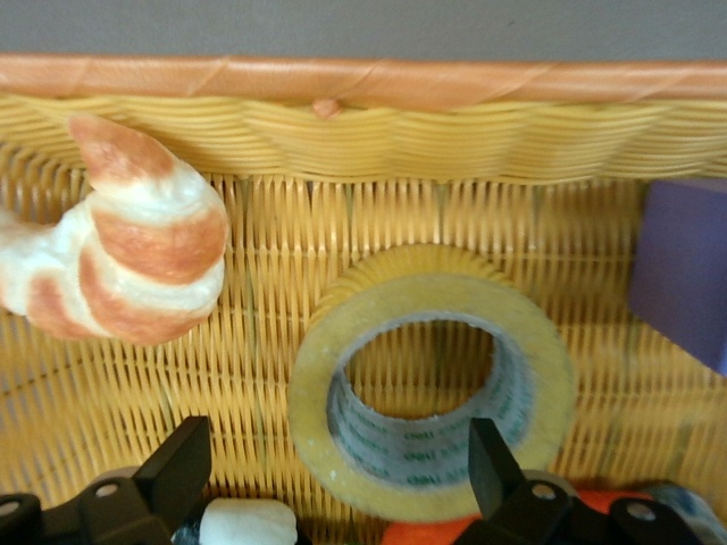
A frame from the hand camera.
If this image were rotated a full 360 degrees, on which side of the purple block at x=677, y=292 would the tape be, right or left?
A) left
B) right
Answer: A
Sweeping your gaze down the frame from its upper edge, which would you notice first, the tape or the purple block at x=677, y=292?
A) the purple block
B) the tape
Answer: A
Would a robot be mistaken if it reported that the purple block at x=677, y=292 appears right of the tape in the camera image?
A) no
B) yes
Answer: A
